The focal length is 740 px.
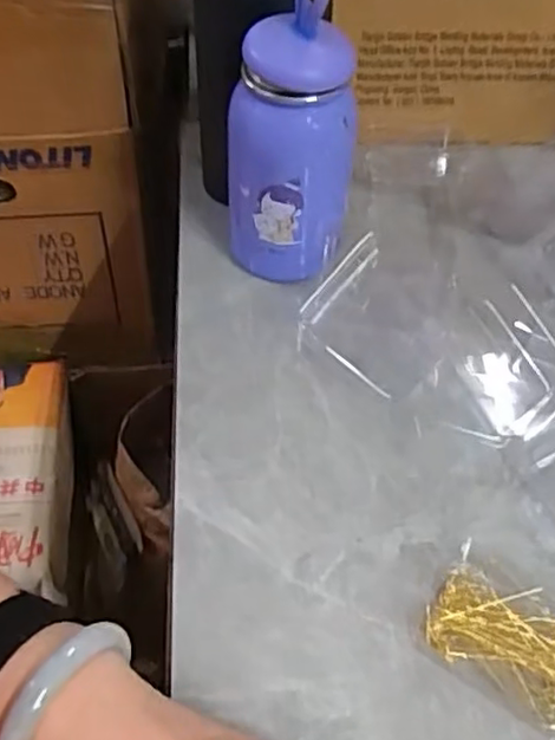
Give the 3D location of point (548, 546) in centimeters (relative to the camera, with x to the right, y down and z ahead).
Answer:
(13.5, 8.8, 37.8)

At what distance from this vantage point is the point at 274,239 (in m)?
0.45

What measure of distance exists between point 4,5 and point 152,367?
17.07 inches

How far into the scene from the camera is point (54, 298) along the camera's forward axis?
767 millimetres

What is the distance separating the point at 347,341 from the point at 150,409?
15.29 inches

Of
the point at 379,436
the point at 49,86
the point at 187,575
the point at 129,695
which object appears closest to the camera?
the point at 129,695

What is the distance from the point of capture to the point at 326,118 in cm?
40.2

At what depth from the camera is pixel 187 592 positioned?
356 mm

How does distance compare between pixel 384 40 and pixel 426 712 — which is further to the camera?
pixel 384 40

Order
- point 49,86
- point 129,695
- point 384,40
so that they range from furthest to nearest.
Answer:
point 49,86, point 384,40, point 129,695

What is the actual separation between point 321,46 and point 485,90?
22.8 centimetres

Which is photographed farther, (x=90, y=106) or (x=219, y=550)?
(x=90, y=106)

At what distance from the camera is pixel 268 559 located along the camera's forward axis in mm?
369

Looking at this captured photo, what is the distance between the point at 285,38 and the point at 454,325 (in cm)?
19.6

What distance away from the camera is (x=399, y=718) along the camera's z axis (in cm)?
32.5

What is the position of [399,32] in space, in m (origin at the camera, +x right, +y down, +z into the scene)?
(0.087, -0.241, 0.522)

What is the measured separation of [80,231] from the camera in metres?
0.70

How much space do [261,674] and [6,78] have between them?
48.7 cm

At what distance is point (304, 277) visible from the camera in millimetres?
483

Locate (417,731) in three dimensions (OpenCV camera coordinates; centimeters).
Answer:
(5.9, 15.3, 32.2)

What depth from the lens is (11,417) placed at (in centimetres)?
74.1

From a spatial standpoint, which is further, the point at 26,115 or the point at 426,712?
the point at 26,115

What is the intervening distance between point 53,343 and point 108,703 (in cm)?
60.2
